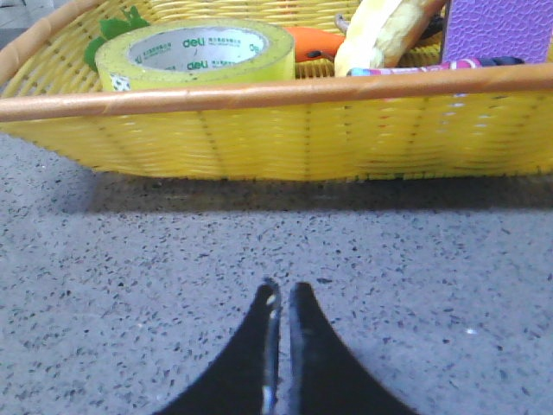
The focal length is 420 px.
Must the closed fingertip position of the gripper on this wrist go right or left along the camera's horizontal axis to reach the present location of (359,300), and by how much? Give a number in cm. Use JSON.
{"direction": "right", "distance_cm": 3.0}

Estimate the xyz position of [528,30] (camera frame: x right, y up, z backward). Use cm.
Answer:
(15.2, 10.2, -26.0)

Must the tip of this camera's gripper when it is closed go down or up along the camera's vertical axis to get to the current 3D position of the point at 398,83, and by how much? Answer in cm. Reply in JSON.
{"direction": "up", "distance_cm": 7.3}

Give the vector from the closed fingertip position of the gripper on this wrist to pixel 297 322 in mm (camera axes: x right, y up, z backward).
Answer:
(3, 5, 27)

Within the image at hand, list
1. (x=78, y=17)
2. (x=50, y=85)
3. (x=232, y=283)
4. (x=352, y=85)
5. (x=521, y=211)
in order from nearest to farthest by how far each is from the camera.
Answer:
(x=352, y=85) < (x=232, y=283) < (x=521, y=211) < (x=50, y=85) < (x=78, y=17)

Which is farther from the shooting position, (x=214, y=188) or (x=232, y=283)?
(x=214, y=188)

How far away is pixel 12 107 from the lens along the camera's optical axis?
0.17m

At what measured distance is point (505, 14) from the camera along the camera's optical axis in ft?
0.86

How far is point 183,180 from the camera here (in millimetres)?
235

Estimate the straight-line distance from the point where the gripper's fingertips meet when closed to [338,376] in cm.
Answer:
4.7

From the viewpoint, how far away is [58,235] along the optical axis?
8.02 inches

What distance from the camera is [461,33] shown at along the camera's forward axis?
0.28m

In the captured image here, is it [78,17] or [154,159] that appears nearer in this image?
[154,159]

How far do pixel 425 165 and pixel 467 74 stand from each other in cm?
5.9

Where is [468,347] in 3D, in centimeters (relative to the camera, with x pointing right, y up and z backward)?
(6.5, -5.1, -14.7)

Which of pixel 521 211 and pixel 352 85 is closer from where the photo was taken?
pixel 352 85

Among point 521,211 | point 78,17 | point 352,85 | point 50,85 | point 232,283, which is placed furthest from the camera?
point 78,17

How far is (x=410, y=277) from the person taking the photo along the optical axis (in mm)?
172

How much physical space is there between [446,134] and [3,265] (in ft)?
0.66

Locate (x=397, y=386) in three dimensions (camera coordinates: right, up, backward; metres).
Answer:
(0.038, -0.061, -0.138)

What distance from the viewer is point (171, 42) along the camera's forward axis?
0.27 metres

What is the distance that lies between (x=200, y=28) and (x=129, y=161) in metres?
0.11

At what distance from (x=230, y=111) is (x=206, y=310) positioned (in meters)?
0.08

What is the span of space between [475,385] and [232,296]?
9.0cm

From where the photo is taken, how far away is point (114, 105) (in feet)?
0.54

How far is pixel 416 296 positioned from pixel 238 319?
6.9 centimetres

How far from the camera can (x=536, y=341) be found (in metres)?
0.15
